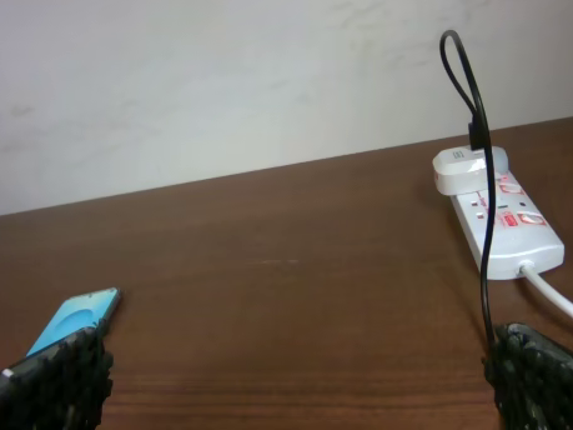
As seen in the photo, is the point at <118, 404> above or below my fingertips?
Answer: In the photo, the point at <118, 404> is below the fingertips.
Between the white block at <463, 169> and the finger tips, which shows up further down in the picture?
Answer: In the picture, the finger tips appear further down.
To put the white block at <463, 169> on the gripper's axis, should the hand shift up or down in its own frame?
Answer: Go down.
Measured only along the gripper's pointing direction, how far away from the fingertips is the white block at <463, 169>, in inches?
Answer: 12.0 inches more.
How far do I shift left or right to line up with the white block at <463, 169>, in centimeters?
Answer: That's 15.7 centimeters to the right.
